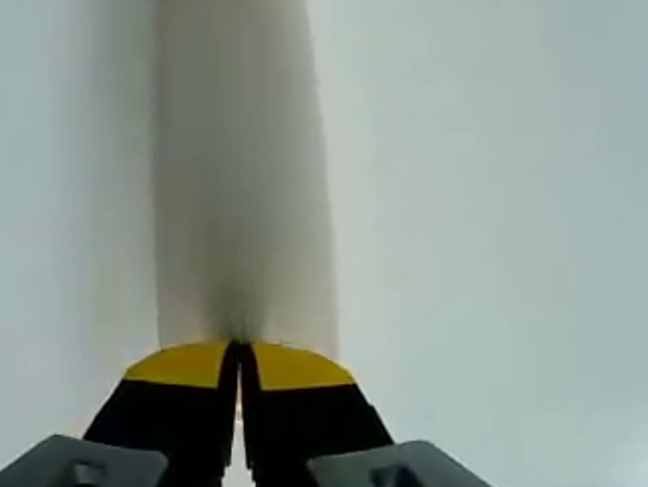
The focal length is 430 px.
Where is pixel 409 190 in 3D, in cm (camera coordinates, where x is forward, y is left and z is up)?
(16.9, -3.5, 2.0)

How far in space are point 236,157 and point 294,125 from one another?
1.00 inches

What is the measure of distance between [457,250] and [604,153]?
0.371ft

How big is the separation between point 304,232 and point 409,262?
45 millimetres

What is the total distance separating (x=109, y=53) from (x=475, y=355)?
20.1cm

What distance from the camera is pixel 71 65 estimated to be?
0.463ft

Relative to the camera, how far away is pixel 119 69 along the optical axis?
146mm

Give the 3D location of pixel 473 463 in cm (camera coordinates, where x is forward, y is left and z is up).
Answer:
(17.5, -7.4, -10.7)

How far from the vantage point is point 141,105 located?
5.81 inches

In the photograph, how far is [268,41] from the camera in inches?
5.83

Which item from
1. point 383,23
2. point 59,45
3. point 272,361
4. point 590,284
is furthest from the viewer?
point 590,284

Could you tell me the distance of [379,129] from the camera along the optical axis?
167mm

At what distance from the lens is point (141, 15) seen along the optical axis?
147 mm

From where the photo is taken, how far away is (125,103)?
146 mm

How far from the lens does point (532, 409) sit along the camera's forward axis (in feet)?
0.596

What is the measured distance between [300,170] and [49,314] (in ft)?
0.370

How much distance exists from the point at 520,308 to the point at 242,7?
176 mm

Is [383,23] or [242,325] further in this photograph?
[383,23]

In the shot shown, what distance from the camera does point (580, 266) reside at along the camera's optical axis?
188 mm

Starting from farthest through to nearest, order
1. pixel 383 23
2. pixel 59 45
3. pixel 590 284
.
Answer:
pixel 590 284 → pixel 383 23 → pixel 59 45

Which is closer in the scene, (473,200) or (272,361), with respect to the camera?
(272,361)

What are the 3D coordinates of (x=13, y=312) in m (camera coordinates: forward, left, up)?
(0.135, 0.119, -0.035)
